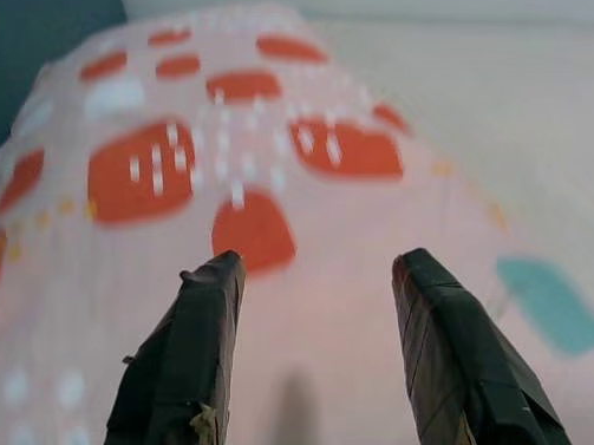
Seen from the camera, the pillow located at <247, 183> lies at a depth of 9.4 inches.
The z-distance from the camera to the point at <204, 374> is 2.7 inches.
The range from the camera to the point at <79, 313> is 7.7 inches.
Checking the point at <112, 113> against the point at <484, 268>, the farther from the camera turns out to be the point at <112, 113>.
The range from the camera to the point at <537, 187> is 17.7 inches.
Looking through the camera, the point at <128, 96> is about 12.8 inches away.
